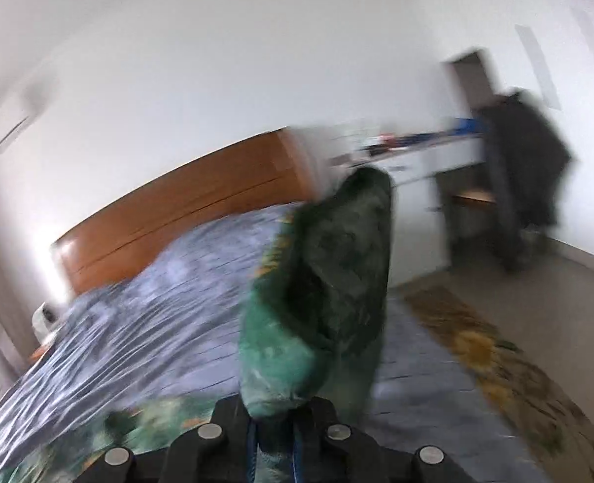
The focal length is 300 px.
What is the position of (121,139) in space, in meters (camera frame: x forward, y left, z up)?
(1.737, 1.137, 0.728)

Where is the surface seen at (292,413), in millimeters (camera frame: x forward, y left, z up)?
(81, 1, -50)

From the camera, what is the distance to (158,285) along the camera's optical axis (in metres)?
1.41

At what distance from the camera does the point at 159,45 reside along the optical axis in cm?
163.2

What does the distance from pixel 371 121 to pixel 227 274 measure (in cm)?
139.9

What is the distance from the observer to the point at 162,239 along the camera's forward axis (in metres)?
1.75

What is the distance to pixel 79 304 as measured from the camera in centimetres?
143.4

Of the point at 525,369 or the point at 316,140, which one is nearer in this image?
the point at 525,369

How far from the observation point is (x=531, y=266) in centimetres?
141.4

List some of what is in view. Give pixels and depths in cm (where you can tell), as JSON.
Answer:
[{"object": "patterned rug", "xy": [515, 370], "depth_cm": 82.5}, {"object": "sleeve cuff", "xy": [323, 296]}]

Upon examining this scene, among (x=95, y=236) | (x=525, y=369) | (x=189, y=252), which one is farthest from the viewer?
(x=95, y=236)

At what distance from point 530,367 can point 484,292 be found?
60.3 centimetres

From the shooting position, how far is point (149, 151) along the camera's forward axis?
178.2 cm

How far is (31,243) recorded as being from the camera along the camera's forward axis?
178.2 cm

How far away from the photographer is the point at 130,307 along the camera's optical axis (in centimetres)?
132.7

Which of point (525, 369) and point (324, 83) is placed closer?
point (525, 369)

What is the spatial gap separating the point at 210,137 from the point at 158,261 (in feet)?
2.74

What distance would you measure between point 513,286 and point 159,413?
1.65 meters
